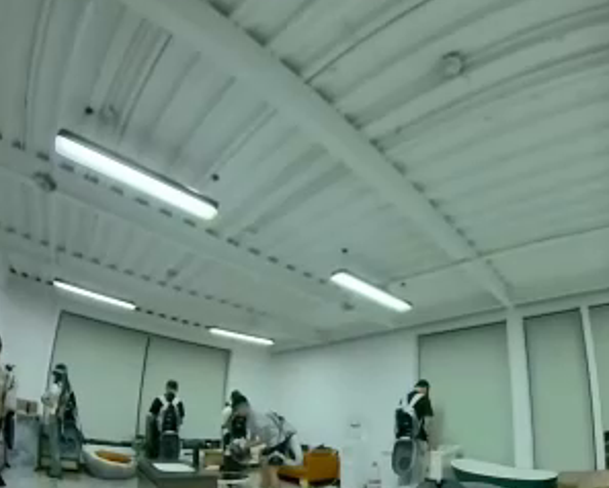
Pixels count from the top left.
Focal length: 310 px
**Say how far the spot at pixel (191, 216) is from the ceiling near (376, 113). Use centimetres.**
About 196.7 centimetres.

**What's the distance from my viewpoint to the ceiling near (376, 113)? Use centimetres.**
About 184.8 centimetres.

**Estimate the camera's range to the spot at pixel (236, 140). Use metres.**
About 2.227 metres.

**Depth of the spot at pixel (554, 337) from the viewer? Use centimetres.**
About 282.6 centimetres.

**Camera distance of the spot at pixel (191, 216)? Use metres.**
About 3.100 metres.

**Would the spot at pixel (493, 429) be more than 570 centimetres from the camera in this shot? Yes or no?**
No.

